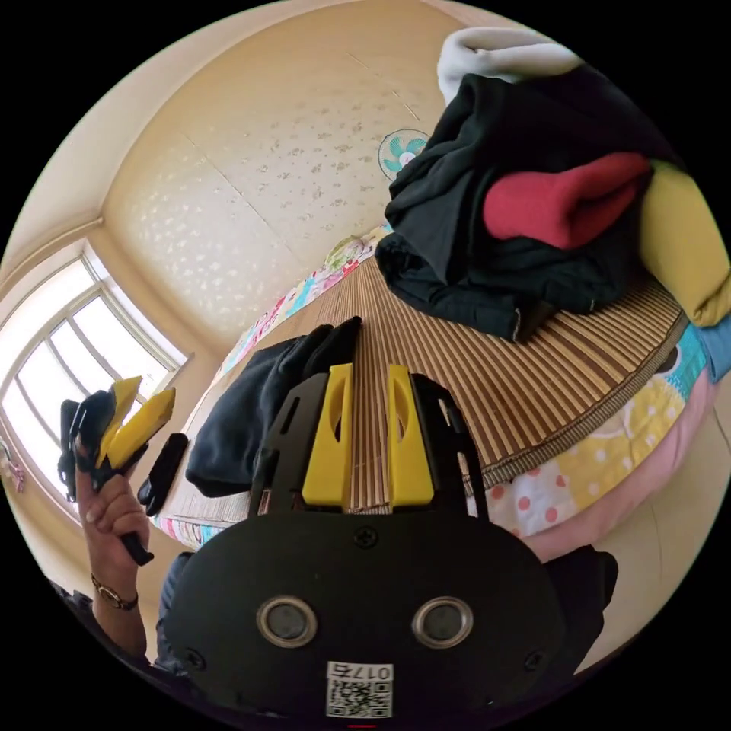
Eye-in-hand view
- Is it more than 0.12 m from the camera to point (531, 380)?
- Yep
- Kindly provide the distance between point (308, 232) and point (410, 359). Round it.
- approx 1.67 m
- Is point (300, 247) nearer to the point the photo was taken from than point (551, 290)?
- Nope
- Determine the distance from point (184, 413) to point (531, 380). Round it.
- Straight line: 2.30 m.
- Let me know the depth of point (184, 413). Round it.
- About 1.53 m from the camera.
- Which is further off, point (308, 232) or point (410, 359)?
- Point (308, 232).
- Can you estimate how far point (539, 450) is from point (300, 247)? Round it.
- It comes to 1.87 m.
